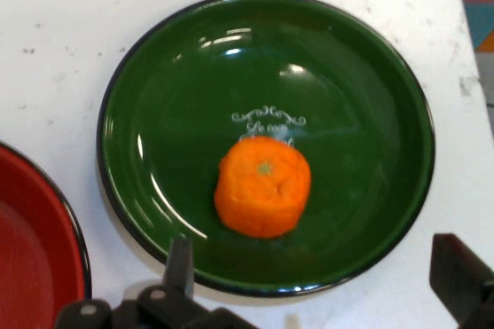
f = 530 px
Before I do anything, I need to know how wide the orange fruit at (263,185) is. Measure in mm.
Maybe 57 mm.
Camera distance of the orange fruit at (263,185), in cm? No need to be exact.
It's 33 cm away.
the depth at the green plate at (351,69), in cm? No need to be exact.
Around 40 cm.
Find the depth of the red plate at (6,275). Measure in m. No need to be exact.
It's about 0.35 m away.
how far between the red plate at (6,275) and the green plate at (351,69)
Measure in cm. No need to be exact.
Roughly 28 cm in a straight line.
